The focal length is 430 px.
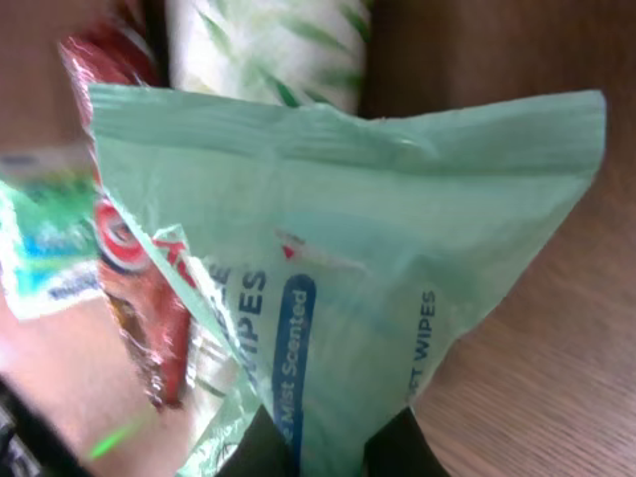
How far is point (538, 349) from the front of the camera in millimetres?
107

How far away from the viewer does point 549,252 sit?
9.8 centimetres

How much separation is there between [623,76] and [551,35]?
16mm

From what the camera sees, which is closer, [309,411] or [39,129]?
[309,411]

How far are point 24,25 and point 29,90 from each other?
0.04 m

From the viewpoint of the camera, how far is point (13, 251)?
0.18 metres

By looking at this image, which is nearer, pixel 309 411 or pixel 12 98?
pixel 309 411

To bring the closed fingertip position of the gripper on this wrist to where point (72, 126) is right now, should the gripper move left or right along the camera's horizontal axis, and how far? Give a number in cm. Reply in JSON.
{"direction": "left", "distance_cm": 12.9}

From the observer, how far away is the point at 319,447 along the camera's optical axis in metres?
0.06

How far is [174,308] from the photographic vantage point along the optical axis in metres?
0.18

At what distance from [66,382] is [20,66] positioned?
271 millimetres

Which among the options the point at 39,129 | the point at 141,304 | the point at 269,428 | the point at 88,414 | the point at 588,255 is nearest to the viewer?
the point at 269,428

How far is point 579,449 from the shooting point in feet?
0.36

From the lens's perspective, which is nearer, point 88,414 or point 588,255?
point 588,255

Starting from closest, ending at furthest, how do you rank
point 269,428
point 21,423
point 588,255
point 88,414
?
1. point 269,428
2. point 588,255
3. point 88,414
4. point 21,423

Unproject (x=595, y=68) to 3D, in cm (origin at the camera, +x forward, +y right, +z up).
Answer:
(8.1, 5.4, 3.3)

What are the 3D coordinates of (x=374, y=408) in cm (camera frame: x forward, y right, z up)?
(6.6, 0.9, -2.6)

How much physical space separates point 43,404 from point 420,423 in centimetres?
48.4

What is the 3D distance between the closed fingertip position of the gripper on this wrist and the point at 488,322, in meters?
0.05

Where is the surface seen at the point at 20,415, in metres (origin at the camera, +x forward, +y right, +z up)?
(0.535, -0.364, -0.217)

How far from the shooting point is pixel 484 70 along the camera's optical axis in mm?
94

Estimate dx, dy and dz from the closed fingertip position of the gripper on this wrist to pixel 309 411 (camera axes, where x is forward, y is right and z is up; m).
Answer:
(-0.030, -0.004, 0.008)

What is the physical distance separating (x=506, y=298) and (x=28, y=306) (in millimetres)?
194

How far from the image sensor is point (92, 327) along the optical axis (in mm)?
299

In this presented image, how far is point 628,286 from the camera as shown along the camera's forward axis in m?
0.09

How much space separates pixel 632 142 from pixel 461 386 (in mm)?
79

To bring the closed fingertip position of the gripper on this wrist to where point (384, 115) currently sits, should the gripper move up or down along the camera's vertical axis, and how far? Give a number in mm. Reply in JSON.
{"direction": "up", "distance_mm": 67}
